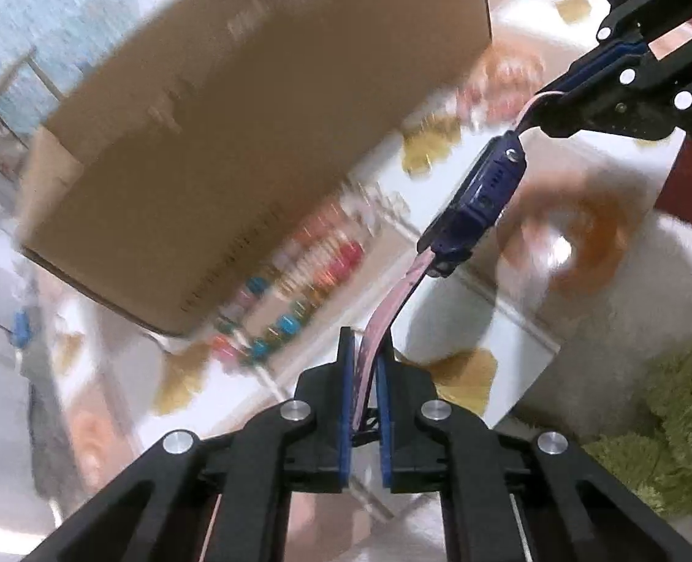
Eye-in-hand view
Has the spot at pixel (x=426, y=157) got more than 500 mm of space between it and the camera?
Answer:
No.
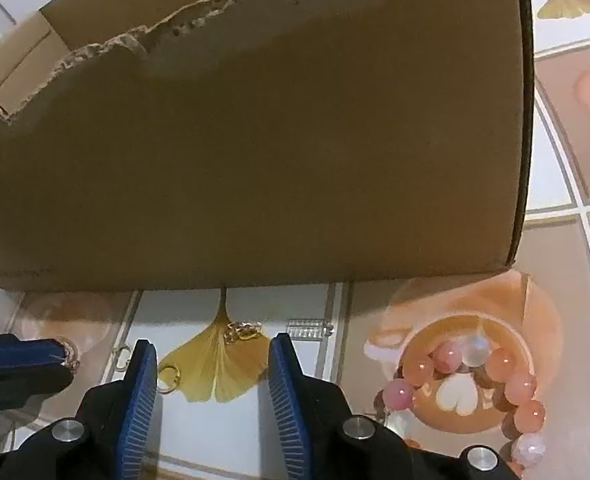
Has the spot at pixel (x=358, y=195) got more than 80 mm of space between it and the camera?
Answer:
Yes.
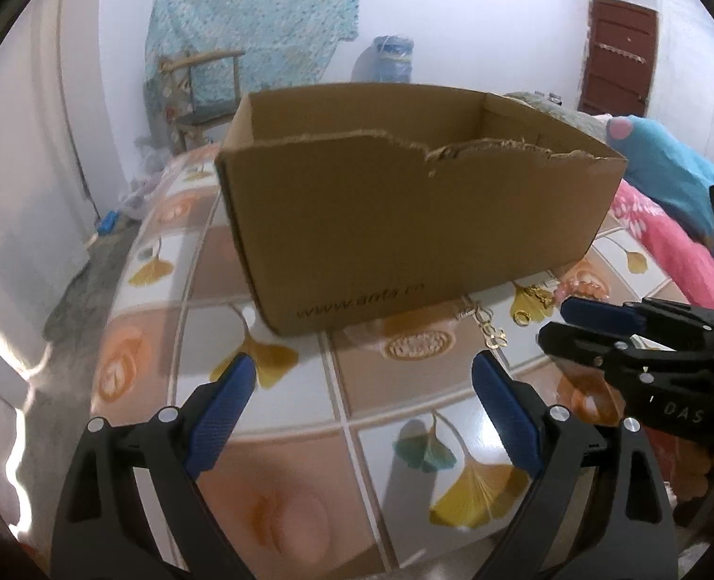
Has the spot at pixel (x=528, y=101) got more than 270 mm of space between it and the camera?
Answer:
Yes.
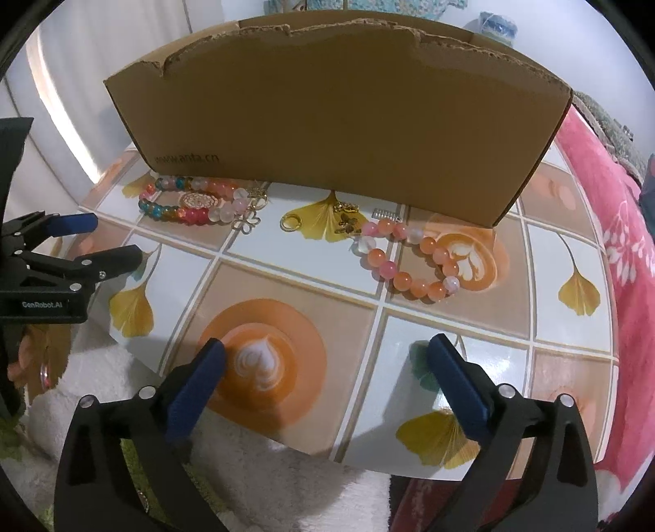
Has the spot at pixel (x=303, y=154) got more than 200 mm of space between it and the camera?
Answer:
No.
